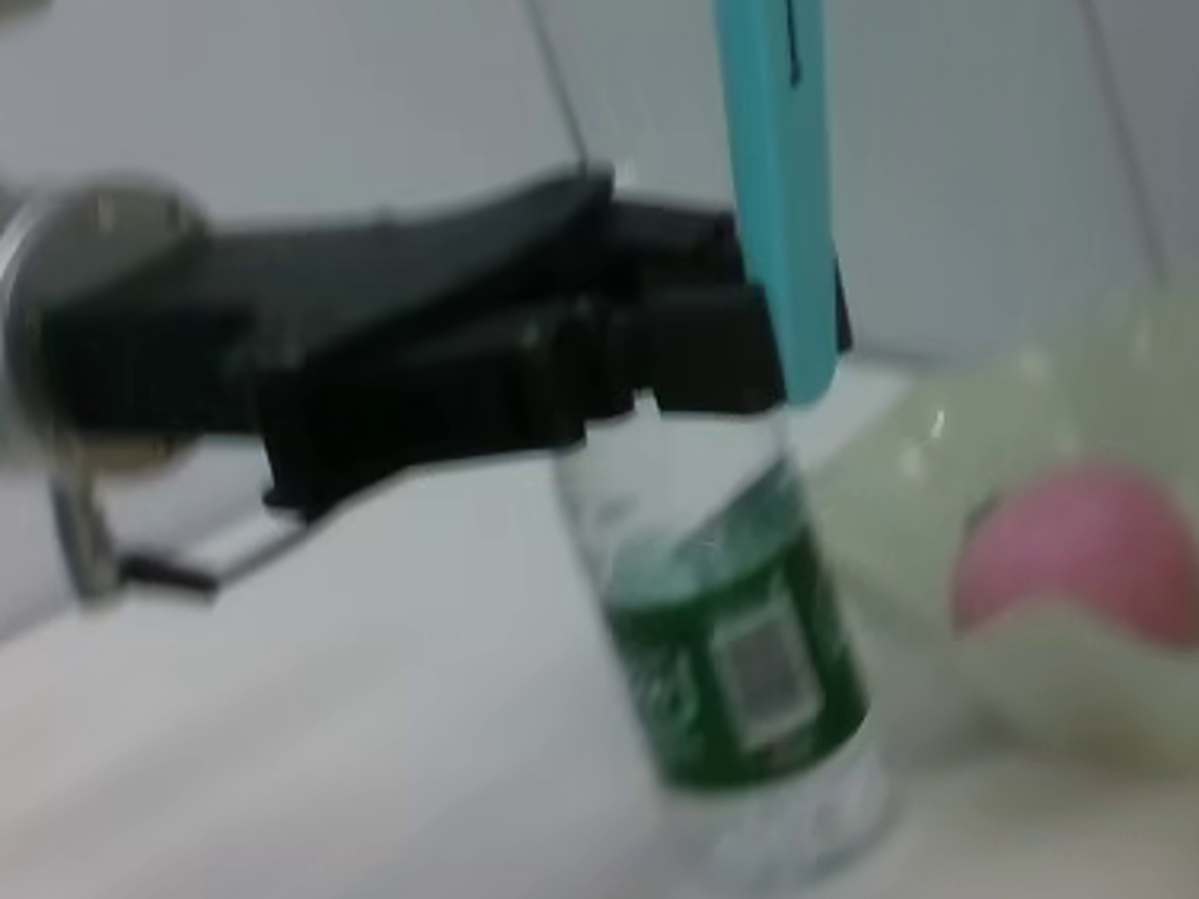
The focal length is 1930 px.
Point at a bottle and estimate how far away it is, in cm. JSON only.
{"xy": [687, 514], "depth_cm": 45.4}
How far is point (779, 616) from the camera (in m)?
0.46
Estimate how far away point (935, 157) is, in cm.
74.6
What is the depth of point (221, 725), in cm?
70.1
